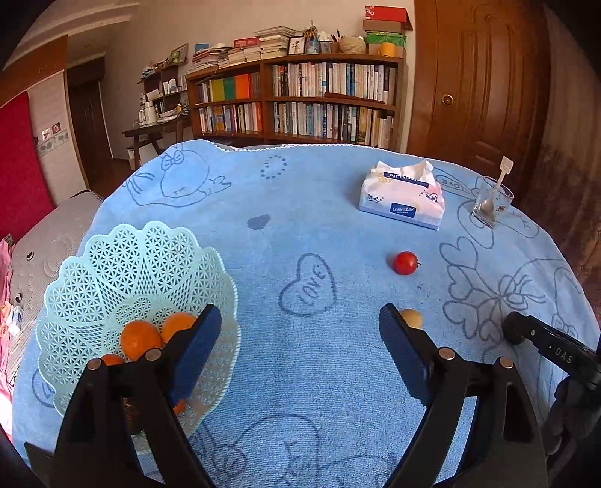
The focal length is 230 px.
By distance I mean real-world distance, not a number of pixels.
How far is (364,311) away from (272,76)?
1488 mm

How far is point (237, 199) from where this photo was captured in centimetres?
35.8

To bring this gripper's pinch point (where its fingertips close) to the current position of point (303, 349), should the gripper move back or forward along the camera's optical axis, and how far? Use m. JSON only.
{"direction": "forward", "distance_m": 0.053}

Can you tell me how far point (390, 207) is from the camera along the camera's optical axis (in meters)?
0.307

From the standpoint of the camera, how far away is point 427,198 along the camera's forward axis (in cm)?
28.6

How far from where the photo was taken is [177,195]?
33.0 cm

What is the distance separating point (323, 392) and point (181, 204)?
0.324 meters

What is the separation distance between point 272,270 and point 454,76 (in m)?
1.396

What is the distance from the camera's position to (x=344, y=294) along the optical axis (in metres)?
0.228

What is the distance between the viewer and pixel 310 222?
311mm

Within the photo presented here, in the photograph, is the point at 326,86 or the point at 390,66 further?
the point at 326,86

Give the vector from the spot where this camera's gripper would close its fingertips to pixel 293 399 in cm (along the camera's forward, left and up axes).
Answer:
(2.0, 0.4, -8.4)

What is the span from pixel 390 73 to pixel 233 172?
102.9 cm

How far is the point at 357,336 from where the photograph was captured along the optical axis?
194mm

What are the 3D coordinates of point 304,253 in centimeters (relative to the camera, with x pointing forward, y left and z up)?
(26.8, -0.8, -0.9)

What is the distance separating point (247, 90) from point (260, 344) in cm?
166.3

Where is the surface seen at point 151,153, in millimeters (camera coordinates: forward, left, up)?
(2370, 1880, 1193)

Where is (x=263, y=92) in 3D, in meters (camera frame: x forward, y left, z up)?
(1.214, 0.218, 0.963)

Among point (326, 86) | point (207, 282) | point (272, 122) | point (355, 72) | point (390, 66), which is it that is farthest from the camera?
point (272, 122)

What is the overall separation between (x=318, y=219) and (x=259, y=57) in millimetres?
1350

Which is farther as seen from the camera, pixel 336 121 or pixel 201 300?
pixel 336 121

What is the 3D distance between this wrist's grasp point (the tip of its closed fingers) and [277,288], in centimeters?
10.5

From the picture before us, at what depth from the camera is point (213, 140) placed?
171.5cm

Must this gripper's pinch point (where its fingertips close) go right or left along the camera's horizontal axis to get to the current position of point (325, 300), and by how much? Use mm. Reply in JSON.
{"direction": "right", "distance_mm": 27}

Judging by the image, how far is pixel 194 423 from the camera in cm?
10.2

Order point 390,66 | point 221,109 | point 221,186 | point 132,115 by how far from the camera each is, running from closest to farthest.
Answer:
1. point 221,186
2. point 390,66
3. point 221,109
4. point 132,115

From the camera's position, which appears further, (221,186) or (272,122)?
(272,122)
